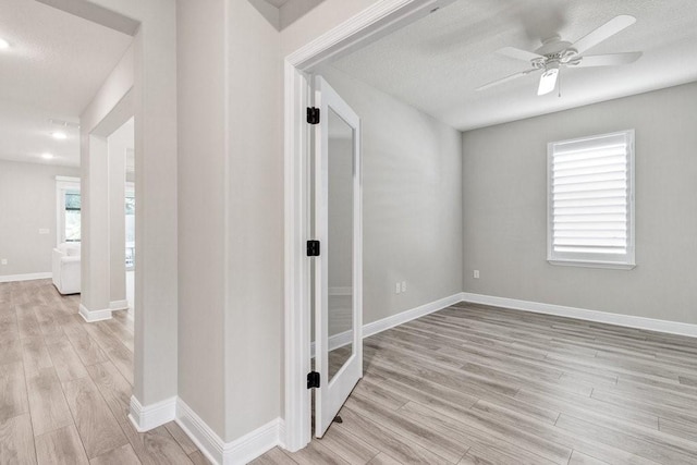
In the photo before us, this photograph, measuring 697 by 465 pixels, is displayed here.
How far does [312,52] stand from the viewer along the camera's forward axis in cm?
159

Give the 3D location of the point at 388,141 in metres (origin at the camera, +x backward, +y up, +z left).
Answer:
(-3.83, 1.04, -0.45)

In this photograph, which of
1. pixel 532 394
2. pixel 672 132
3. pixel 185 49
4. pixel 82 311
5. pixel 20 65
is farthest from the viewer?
pixel 82 311

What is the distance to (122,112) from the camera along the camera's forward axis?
3307mm

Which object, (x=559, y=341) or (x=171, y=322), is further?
(x=559, y=341)

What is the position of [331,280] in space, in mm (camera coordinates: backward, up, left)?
(-2031, -290, 102)

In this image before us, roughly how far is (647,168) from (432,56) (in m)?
2.84

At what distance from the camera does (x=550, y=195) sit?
14.4 feet

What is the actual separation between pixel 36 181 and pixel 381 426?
9.27 metres

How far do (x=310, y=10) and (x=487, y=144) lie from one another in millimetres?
4064

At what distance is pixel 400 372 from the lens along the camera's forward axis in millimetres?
2664

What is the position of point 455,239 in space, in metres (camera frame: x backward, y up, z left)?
(-5.08, -0.10, -1.62)

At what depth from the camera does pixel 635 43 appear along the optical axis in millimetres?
2736

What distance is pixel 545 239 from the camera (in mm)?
4449

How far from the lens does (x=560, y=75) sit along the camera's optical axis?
334 centimetres

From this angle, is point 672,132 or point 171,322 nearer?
point 171,322

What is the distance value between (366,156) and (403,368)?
2.08 meters

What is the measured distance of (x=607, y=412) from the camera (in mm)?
2094

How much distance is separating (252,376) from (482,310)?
3.74 metres

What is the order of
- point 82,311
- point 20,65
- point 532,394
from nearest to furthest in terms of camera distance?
point 532,394 < point 20,65 < point 82,311

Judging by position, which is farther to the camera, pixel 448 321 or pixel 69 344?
pixel 448 321

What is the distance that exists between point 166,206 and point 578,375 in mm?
3203

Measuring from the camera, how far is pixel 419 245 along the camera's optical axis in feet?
14.1
